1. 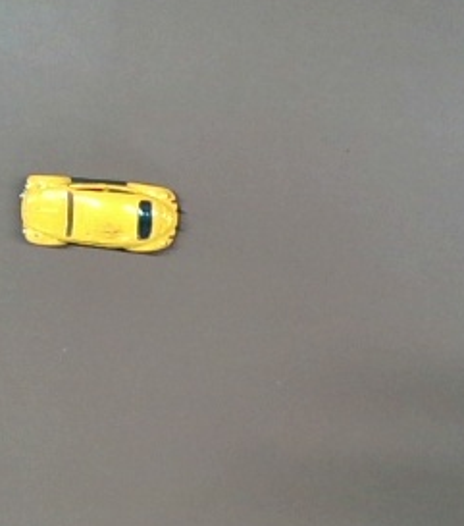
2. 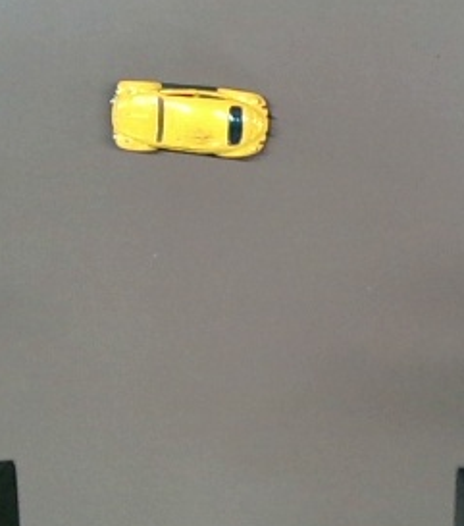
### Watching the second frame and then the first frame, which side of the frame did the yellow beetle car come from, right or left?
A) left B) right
B) right

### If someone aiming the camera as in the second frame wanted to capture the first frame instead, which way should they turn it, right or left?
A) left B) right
B) right

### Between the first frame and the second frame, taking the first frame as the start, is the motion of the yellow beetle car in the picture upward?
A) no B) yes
B) yes

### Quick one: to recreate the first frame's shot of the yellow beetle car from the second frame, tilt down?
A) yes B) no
B) no

